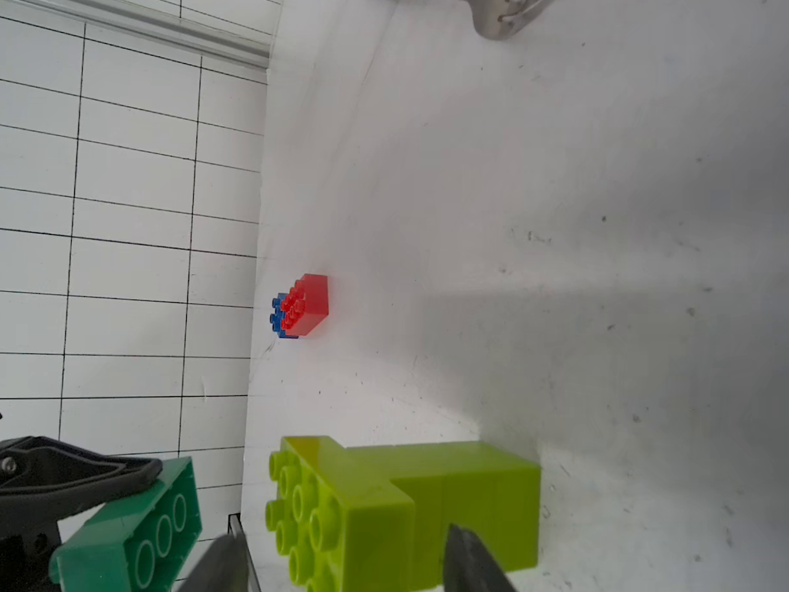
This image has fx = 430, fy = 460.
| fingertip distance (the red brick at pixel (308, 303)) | 25.5 centimeters |
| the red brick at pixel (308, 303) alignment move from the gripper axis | left by 2.9 centimeters and down by 6.2 centimeters |
